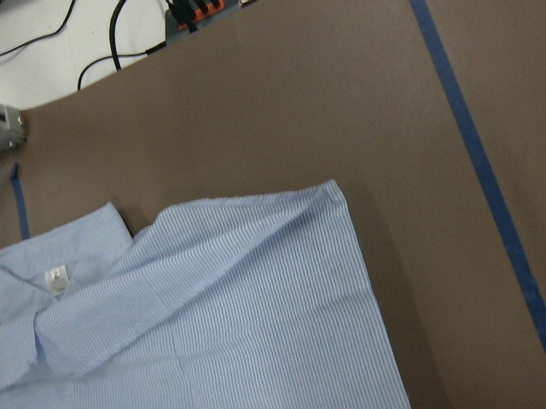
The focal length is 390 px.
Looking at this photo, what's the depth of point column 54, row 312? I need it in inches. ~13.4 in
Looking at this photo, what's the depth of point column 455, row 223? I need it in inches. ~10.6 in
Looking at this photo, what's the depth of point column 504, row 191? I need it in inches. ~10.4 in
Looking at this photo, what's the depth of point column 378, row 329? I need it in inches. ~10.8 in
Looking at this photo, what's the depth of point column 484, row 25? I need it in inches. ~11.0 in
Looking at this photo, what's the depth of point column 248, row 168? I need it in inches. ~12.7 in
